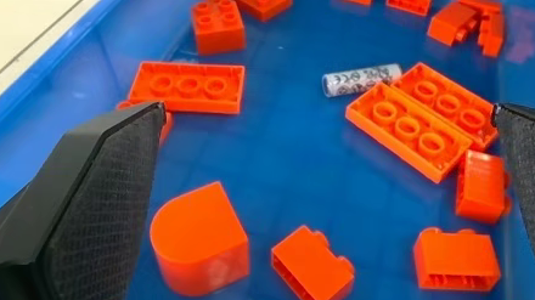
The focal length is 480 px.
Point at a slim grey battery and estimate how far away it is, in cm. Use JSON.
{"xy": [352, 80], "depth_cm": 26.3}
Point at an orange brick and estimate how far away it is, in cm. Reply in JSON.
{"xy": [319, 277], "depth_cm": 18.3}
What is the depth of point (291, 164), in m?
0.236
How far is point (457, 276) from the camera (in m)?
0.194
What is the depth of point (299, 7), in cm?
33.3
